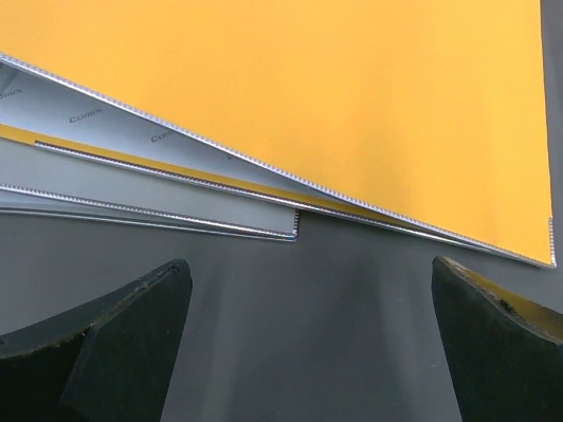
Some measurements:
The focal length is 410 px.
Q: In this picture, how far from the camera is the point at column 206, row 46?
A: 17.9 centimetres
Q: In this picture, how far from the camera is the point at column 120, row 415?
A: 9.8 centimetres
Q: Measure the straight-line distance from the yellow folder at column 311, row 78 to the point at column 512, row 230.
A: 11.5 centimetres
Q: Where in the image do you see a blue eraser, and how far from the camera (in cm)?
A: I can't answer that: there isn't a blue eraser in the photo.
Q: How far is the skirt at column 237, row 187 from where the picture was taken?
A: I can't see the skirt here.
